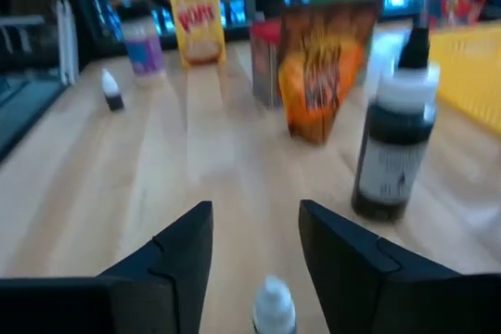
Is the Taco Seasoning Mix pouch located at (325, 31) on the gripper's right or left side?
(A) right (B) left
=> A
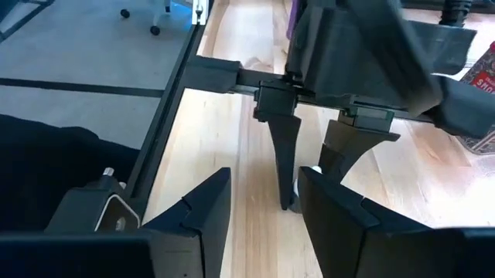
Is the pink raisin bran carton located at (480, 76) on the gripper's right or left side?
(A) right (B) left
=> A
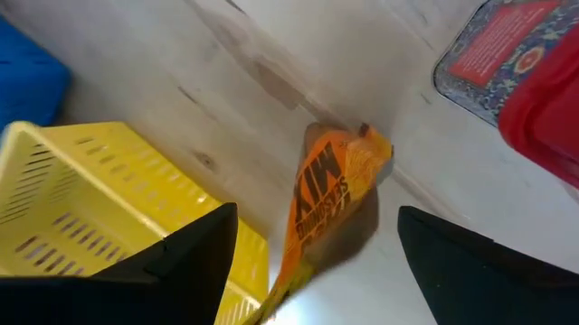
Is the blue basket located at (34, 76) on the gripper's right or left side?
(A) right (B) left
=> B
